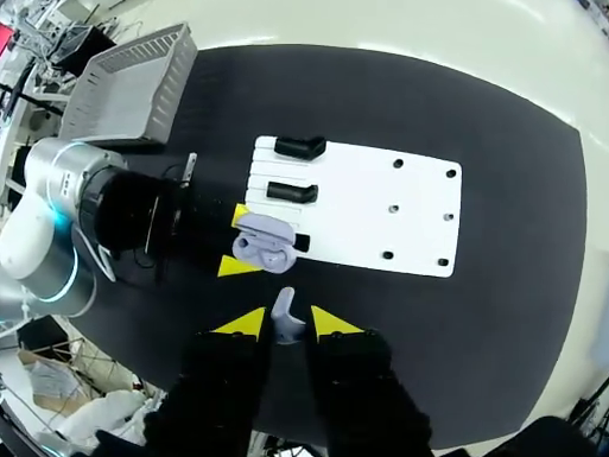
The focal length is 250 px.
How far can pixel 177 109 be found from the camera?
365mm

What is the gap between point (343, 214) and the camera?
1.039 ft

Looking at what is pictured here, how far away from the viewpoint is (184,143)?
0.358m

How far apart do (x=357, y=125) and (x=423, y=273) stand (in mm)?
219

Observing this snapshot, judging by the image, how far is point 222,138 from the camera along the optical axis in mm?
349

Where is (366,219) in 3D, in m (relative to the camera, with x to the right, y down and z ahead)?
(0.078, -0.012, 0.313)

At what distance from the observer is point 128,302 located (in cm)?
36.0

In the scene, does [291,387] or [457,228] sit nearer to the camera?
[457,228]

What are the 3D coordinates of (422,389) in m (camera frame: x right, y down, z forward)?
(0.179, 0.245, 0.292)

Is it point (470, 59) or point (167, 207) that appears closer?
point (167, 207)

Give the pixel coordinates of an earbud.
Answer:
(285, 315)

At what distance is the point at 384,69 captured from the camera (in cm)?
32.1

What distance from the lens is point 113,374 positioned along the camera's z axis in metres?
1.188

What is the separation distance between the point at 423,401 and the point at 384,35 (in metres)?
0.608

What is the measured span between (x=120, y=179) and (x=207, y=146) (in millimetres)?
222

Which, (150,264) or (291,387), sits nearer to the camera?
(291,387)

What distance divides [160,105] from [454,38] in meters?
0.540

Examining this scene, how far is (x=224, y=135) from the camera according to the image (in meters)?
0.348
